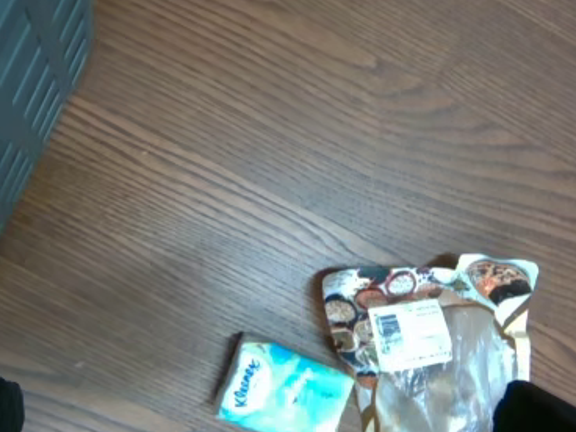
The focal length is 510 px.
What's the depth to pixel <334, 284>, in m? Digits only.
0.331

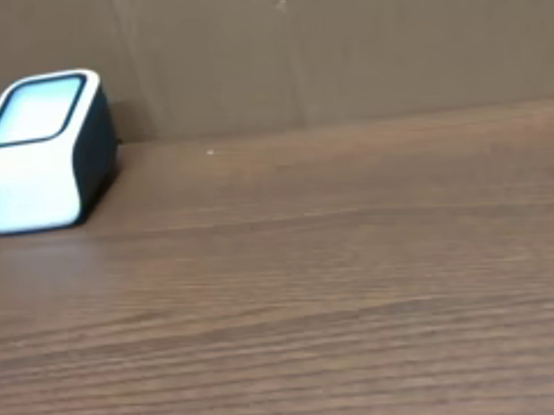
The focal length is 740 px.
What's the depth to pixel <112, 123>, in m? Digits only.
0.652

